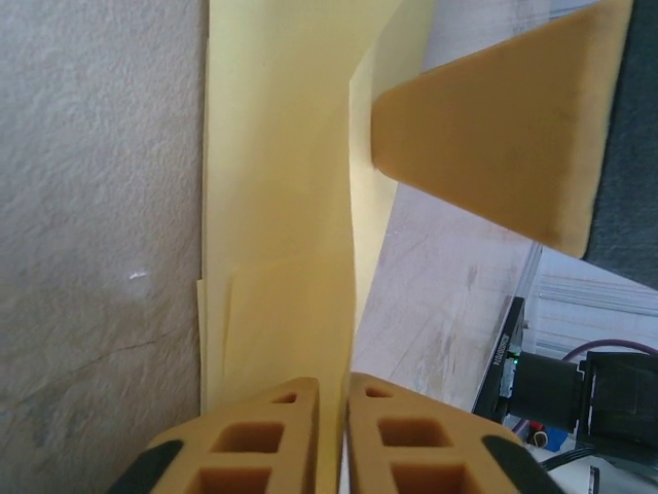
> how far apart pixel (308, 215) and the yellow paper plane at (278, 185)
Roughly 0.5 inches.
> how far apart pixel (53, 374) and pixel (307, 444)
Roughly 1.6 inches.
> how far apart pixel (431, 412) and pixel (397, 260)
Roughly 3.9 inches.
> how far apart pixel (171, 104) and pixel (647, 330)
Roughly 30.4 inches.
